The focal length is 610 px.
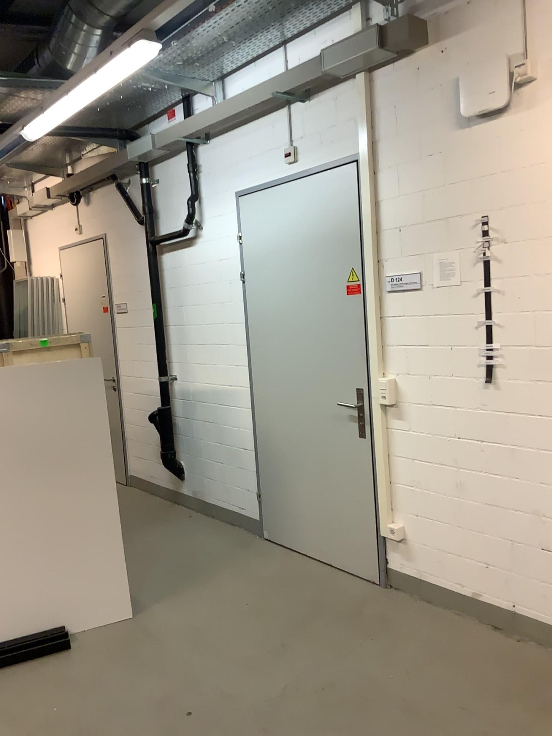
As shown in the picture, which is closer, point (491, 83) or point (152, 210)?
point (491, 83)

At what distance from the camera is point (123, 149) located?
460 centimetres

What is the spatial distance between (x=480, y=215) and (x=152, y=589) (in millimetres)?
2641

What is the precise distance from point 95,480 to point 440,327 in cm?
195

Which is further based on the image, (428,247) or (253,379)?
(253,379)

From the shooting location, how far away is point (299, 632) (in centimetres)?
294

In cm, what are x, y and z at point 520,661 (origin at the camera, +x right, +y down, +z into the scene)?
(104, 128, 259)

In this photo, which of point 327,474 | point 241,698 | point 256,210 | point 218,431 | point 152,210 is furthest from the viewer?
point 152,210

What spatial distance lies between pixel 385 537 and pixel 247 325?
64.1 inches

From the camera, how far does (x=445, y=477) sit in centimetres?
300

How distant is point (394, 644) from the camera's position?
2793mm

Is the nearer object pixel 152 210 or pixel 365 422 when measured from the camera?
pixel 365 422

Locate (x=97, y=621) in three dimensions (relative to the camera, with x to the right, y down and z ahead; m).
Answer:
(-0.91, 1.34, 3.14)

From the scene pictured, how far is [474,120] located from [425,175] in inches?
12.9

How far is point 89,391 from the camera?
3268mm

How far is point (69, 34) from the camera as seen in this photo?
3.64m

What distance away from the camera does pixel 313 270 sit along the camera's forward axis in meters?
3.53

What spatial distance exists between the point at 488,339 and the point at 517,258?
0.37 metres

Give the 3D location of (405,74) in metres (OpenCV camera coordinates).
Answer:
(0.62, -1.36, 2.92)

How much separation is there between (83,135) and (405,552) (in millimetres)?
3542

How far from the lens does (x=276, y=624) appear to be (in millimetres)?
3041

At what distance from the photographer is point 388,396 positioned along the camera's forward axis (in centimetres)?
322

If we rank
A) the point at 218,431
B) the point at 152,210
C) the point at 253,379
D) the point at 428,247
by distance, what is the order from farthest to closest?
the point at 152,210, the point at 218,431, the point at 253,379, the point at 428,247
